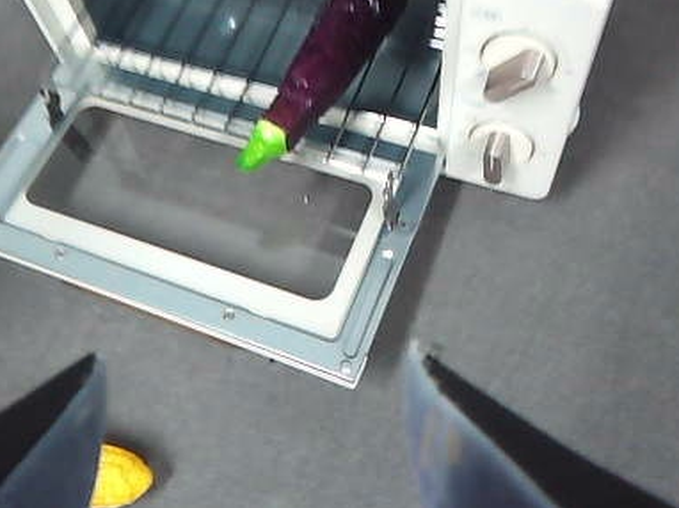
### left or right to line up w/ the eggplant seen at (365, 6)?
Right.

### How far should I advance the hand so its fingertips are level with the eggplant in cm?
36.8 centimeters.

